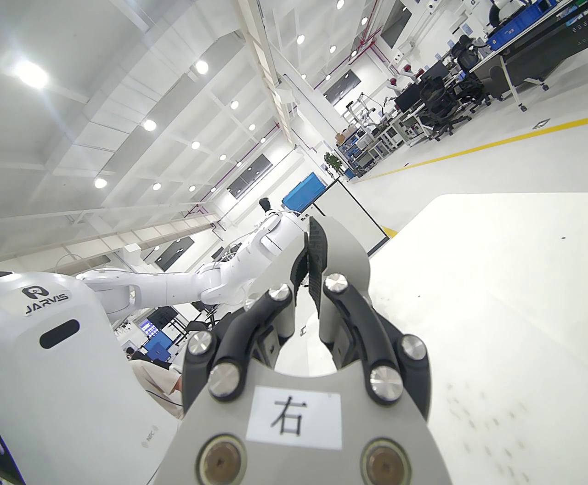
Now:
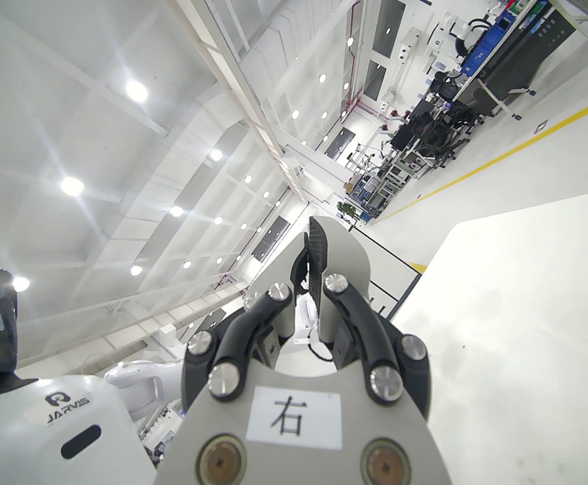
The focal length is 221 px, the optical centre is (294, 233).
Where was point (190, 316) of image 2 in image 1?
[157, 239]
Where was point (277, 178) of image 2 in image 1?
[267, 111]
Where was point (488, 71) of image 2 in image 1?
[512, 51]
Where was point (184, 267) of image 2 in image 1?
[154, 188]
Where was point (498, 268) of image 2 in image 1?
[464, 238]
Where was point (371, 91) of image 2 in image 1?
[389, 35]
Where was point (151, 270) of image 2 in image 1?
[117, 186]
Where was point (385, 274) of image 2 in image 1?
[355, 231]
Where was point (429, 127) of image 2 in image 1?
[437, 94]
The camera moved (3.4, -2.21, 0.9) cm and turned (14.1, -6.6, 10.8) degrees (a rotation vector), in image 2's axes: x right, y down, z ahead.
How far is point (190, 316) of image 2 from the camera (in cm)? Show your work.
In image 1: (157, 239)
Lens distortion: small
With the camera's turn undone = (157, 239) rotated by (-14.1, 6.6, -10.8) degrees = (193, 316)
Shift in x = 193 - 190 = 3 px, too small to triangulate
Depth by eye: about 578.3 cm
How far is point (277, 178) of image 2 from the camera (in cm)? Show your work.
In image 1: (267, 111)
Lens distortion: small
With the camera's turn undone = (267, 111) rotated by (-14.1, 6.6, -10.8) degrees = (279, 179)
Shift in x = 279 - 277 = 2 px, too small to triangulate
Depth by eye: about 615.9 cm
